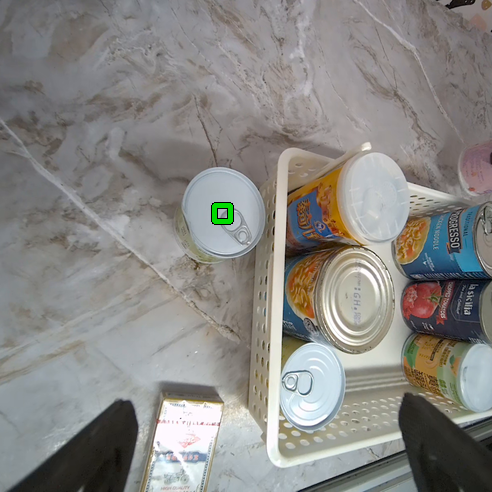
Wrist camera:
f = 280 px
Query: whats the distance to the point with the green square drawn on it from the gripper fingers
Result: 17.1 cm.
